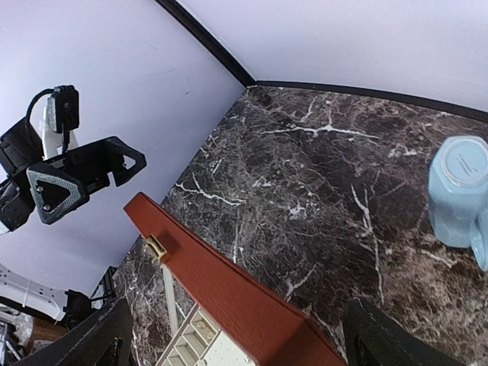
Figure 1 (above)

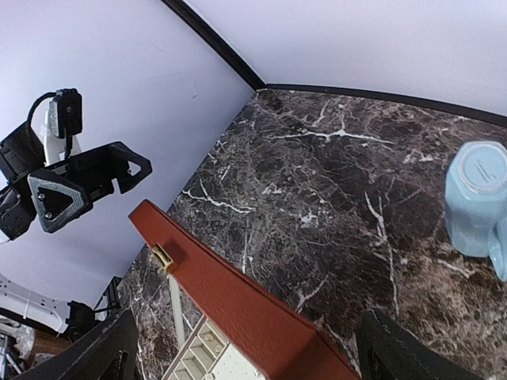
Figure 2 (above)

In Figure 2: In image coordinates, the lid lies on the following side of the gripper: right.
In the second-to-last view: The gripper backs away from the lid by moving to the left.
